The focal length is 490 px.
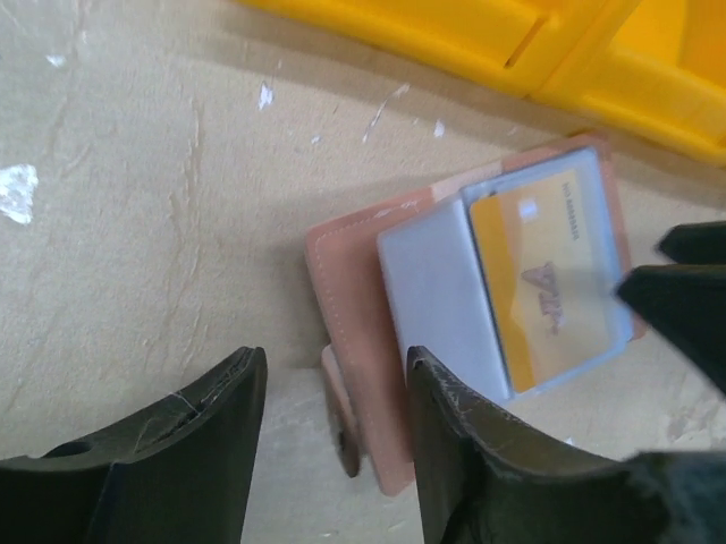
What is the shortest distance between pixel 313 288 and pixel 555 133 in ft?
0.438

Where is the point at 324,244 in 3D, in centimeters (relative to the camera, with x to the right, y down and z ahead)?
(-1.4, -1.0, 17.3)

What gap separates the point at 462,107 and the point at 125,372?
163mm

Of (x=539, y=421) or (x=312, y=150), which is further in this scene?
(x=539, y=421)

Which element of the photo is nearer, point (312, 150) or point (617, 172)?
point (312, 150)

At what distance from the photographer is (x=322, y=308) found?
0.582 feet

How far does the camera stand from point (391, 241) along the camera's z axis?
17.6 centimetres

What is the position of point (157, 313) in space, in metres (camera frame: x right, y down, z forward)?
(-0.069, 0.014, 0.161)

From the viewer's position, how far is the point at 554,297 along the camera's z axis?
21.1cm

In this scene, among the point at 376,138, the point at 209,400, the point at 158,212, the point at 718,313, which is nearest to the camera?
the point at 209,400

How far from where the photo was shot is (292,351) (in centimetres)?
18.0

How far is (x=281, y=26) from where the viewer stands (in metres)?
0.172

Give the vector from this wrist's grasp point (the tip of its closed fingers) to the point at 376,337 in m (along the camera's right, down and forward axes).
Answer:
(0.013, -0.002, 0.034)

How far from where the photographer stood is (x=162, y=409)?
0.092 metres

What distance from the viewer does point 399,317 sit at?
180mm

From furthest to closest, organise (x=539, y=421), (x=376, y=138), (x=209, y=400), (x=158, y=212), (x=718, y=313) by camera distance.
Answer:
1. (x=539, y=421)
2. (x=376, y=138)
3. (x=158, y=212)
4. (x=718, y=313)
5. (x=209, y=400)

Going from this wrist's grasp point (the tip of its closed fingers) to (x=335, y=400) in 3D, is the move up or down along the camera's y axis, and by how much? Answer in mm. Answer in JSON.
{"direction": "down", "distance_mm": 23}

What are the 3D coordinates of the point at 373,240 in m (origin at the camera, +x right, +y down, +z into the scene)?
(0.004, -0.011, 0.178)

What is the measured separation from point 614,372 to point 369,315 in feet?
0.484

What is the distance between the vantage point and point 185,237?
16.3cm

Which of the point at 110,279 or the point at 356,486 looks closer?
the point at 110,279

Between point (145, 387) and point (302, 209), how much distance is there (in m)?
0.081

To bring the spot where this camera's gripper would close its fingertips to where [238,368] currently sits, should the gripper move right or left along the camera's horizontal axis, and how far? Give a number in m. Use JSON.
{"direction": "left", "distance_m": 0.022}

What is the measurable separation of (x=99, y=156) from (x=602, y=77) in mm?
178

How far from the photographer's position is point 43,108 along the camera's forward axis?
145mm

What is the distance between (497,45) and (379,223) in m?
0.072

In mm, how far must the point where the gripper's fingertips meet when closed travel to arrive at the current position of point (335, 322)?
30
